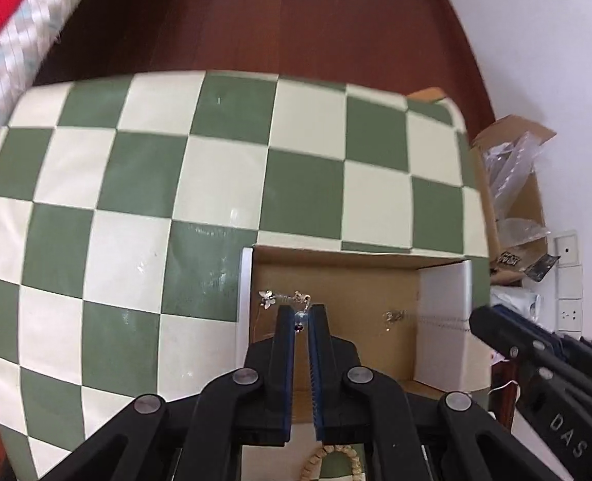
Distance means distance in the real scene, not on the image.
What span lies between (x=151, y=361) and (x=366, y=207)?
24.3 cm

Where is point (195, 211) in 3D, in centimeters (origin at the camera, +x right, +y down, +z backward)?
(-8.7, -2.5, -26.3)

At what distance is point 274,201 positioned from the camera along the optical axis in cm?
28.0

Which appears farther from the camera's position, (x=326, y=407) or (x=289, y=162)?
(x=289, y=162)

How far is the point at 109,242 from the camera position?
9.49 inches

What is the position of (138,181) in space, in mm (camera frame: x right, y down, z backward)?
(-141, -52, -254)

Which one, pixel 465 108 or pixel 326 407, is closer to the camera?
pixel 326 407

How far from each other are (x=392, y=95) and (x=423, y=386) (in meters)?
0.318

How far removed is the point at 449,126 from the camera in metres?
0.347

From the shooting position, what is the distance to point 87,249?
235 mm

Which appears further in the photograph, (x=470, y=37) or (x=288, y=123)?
(x=470, y=37)

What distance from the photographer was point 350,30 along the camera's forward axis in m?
0.899

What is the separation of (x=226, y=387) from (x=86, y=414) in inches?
10.09

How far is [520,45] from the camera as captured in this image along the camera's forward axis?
2.308 feet

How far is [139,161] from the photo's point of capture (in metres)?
0.257

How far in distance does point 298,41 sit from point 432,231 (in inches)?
32.07

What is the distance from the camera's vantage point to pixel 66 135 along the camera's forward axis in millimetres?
242

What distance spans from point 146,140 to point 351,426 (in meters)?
0.284

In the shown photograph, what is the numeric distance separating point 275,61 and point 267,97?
2.092ft

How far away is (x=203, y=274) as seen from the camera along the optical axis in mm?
257

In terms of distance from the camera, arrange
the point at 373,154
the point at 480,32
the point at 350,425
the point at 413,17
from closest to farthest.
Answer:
the point at 350,425, the point at 373,154, the point at 480,32, the point at 413,17

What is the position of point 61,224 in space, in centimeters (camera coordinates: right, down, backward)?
(-21.5, -1.3, -23.1)

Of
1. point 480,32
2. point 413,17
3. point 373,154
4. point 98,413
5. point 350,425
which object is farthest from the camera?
point 413,17
